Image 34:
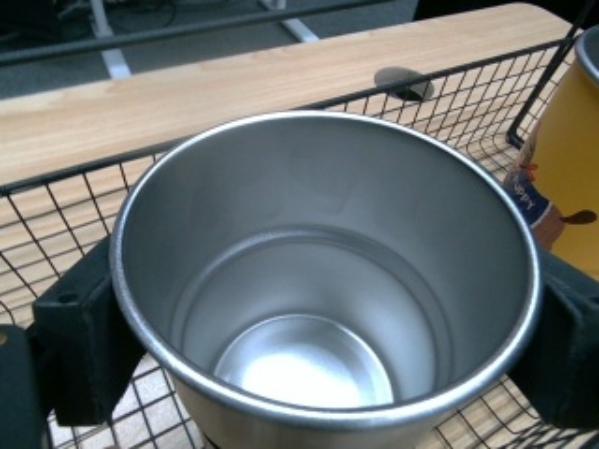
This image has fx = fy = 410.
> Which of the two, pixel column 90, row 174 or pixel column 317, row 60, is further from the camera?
pixel column 317, row 60
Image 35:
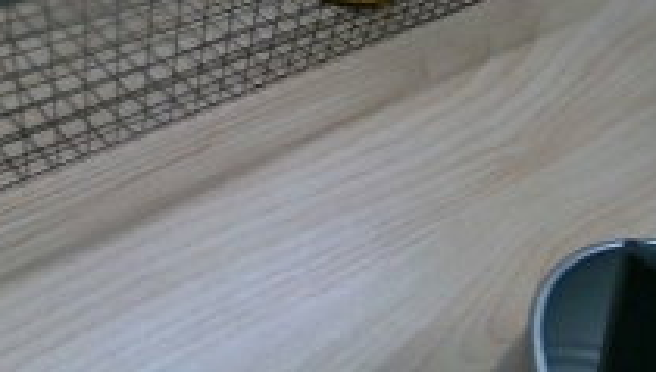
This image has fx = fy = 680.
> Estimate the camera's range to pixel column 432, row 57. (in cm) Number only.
36.6
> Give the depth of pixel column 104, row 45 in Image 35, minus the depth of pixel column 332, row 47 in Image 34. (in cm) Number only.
-4.8
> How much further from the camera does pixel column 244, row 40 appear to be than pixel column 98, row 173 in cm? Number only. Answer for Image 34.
135.2
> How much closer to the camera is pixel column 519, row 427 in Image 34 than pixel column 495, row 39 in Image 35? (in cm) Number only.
21.3
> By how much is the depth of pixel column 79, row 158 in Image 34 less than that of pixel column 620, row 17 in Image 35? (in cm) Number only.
20.0
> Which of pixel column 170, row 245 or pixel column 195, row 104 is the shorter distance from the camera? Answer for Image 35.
pixel column 170, row 245
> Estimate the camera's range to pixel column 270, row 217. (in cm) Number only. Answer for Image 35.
26.1
